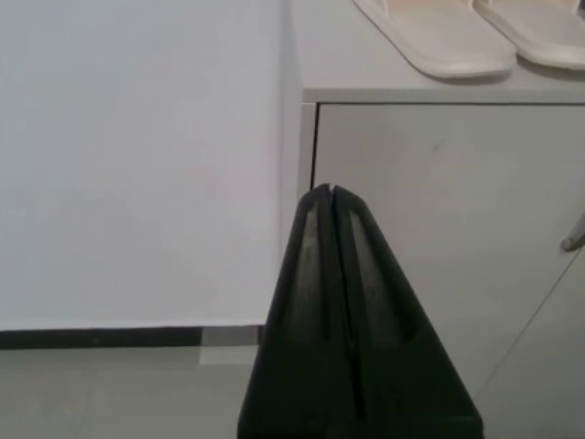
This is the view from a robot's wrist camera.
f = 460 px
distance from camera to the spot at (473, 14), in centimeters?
28.5 cm.
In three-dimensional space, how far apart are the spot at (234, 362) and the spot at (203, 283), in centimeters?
18.4 cm.
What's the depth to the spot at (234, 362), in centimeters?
81.7 cm.
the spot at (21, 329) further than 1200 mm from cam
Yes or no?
No.
